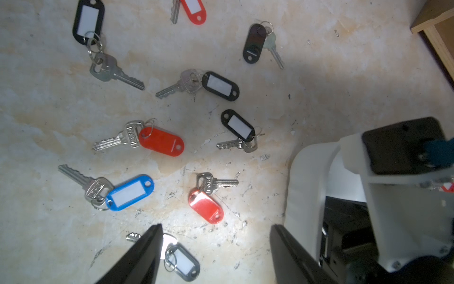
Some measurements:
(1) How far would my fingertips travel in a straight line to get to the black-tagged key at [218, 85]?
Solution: approx. 14.9 cm
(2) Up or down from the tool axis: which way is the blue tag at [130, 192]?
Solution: down
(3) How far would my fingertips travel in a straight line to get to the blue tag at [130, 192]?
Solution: approx. 12.0 cm
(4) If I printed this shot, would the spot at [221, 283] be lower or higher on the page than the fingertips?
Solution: lower
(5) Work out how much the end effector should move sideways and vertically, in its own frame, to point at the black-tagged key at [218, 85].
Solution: left by 0.4 cm / up by 5.9 cm
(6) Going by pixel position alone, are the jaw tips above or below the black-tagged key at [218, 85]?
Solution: below
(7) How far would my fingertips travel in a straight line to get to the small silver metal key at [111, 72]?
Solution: approx. 17.9 cm
